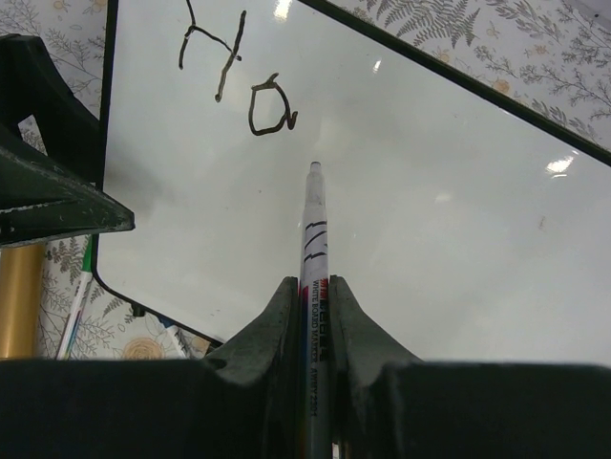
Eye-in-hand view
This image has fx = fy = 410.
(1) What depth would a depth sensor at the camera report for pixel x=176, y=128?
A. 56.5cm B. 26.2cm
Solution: B
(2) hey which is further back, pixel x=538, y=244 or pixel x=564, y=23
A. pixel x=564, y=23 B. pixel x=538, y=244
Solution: A
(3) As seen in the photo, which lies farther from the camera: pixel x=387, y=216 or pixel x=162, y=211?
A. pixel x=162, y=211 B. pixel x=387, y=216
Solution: A
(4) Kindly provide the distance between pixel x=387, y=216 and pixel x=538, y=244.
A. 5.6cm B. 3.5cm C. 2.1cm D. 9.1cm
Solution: D
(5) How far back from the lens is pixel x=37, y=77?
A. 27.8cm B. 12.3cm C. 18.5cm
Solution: A
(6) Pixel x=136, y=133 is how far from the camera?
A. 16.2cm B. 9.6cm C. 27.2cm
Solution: C
